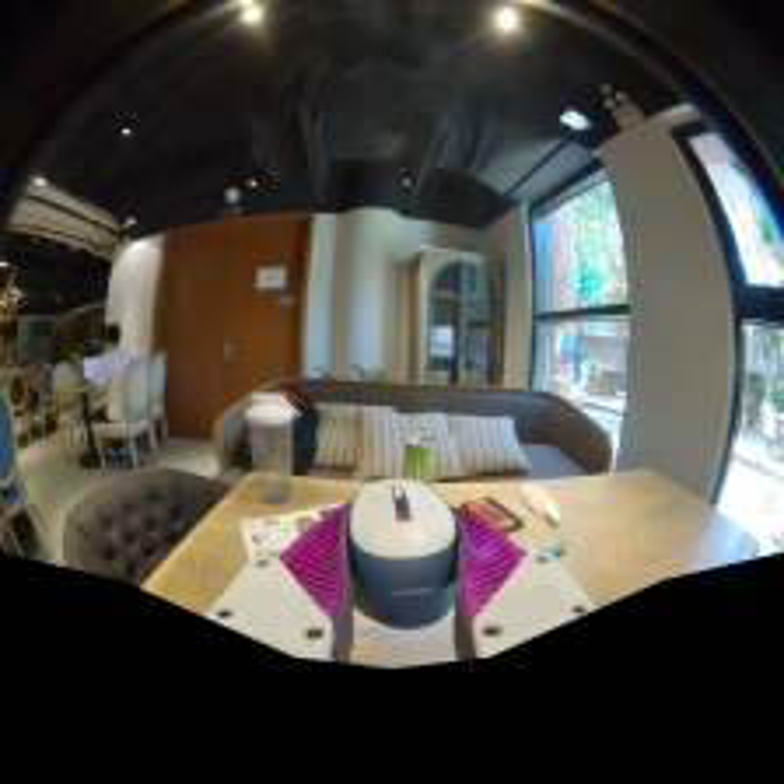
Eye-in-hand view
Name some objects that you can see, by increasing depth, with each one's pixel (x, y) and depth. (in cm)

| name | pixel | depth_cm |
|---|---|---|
| clear plastic bottle | [267, 414] | 52.8 |
| green can | [421, 453] | 53.0 |
| black and orange box | [495, 512] | 53.9 |
| striped pillow | [488, 446] | 136.4 |
| striped pillow | [383, 432] | 138.3 |
| black backpack | [306, 428] | 142.8 |
| gray sofa | [558, 439] | 148.4 |
| striped pillow | [337, 425] | 151.3 |
| white dining chair | [134, 383] | 188.8 |
| white dining chair | [159, 369] | 247.4 |
| glass door cabinet | [456, 316] | 282.3 |

